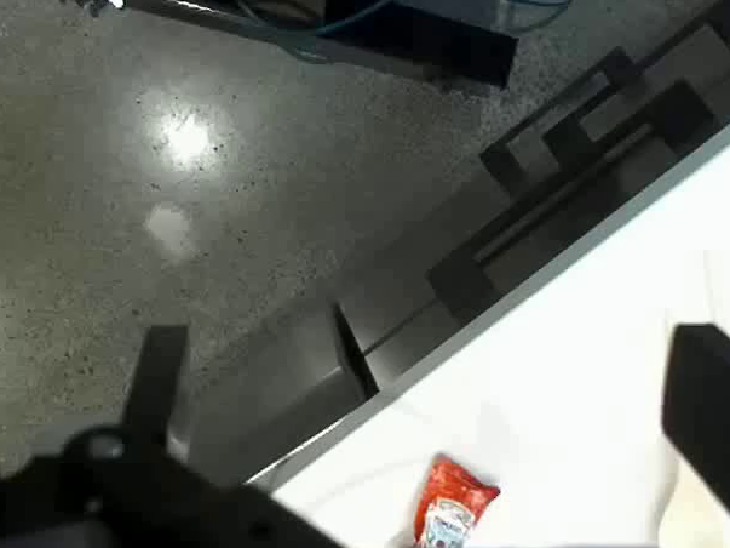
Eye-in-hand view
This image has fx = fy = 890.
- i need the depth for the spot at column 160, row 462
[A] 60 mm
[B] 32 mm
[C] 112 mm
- [C] 112 mm
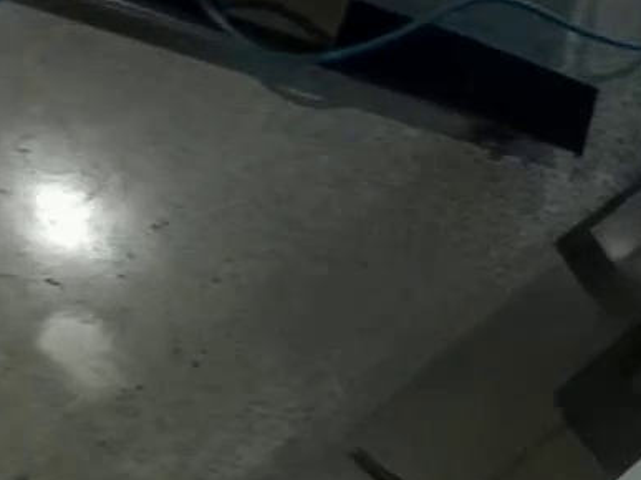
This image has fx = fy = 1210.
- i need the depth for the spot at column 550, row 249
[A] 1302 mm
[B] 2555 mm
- [A] 1302 mm
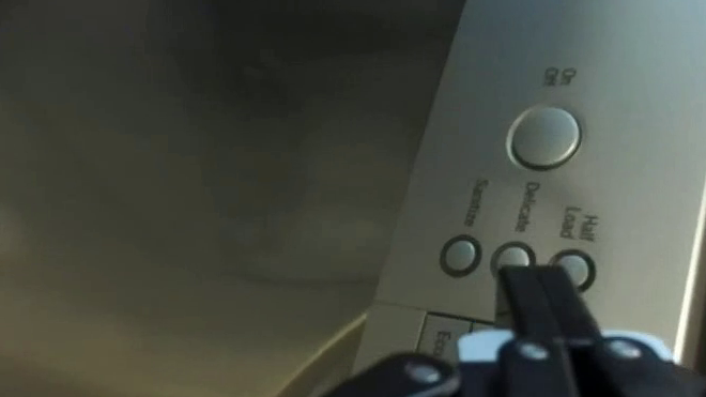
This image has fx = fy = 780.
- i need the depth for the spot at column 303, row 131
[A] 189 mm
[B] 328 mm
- [B] 328 mm
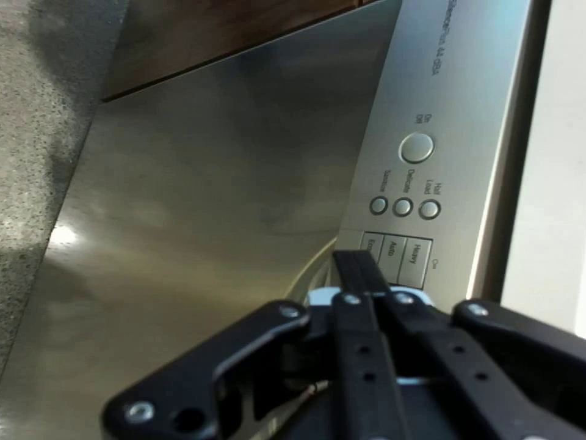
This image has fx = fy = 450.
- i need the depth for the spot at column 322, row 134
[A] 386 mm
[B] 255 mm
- [A] 386 mm
